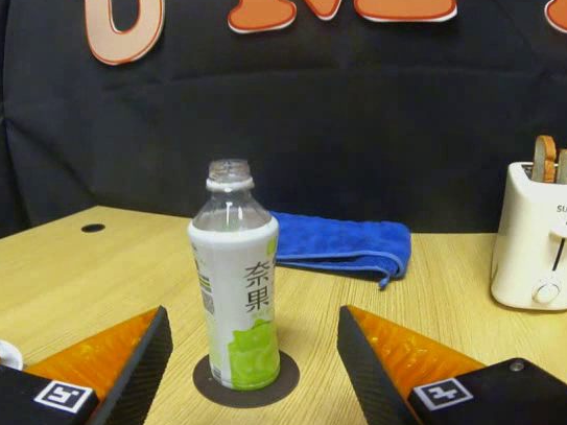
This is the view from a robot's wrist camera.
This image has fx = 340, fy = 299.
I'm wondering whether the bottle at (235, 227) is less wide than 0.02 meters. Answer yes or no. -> No.
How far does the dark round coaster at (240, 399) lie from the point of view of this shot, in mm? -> Approximately 211 millimeters.
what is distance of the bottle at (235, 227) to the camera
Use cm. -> Approximately 19.0 centimeters.
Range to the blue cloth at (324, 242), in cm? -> Approximately 45.6 centimeters.
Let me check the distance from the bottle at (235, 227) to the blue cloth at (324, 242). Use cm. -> Approximately 30.0 centimeters.
